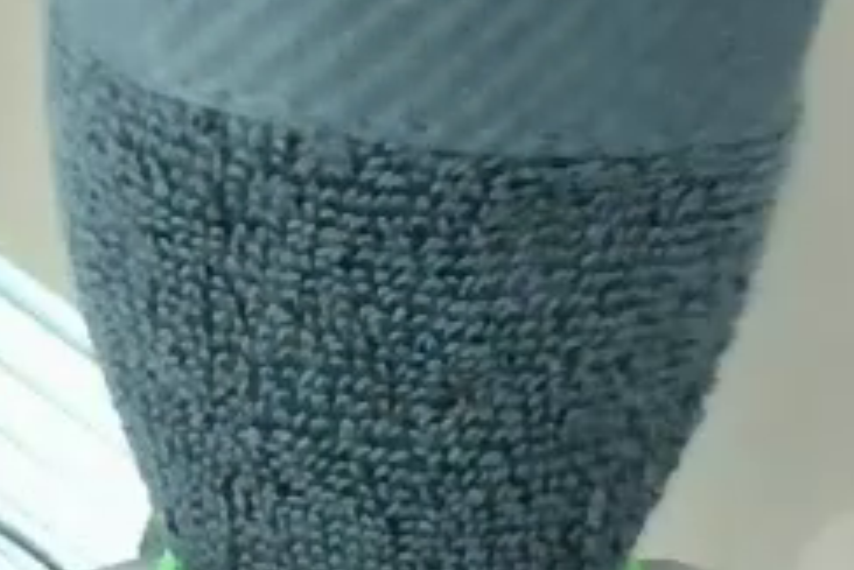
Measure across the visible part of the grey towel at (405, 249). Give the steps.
Physical span ≈ 5.2 cm
Endpoints: (79, 271), (760, 226)
Apparent span = √((760 - 79)² + (271 - 226)²) = 682 px
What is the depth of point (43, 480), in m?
0.504
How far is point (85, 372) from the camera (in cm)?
48.3
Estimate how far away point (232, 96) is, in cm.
8.1
